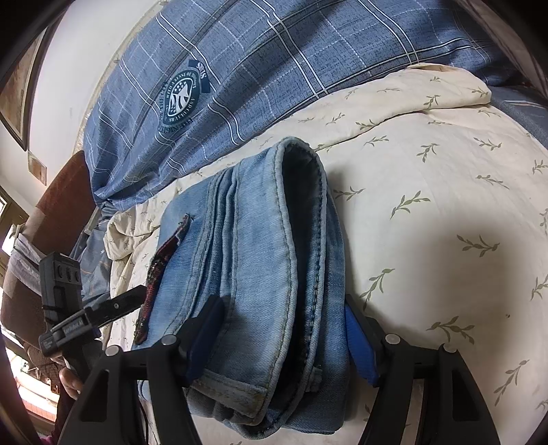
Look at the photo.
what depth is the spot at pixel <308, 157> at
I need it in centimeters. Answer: 13.0 cm
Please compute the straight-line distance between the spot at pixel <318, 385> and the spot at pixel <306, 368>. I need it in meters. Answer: 0.013 m
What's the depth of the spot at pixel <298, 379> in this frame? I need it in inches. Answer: 3.3 in
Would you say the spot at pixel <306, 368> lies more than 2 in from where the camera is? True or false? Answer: true
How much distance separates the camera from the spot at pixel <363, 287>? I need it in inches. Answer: 4.5 in
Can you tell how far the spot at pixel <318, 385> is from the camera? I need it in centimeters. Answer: 8.4 cm
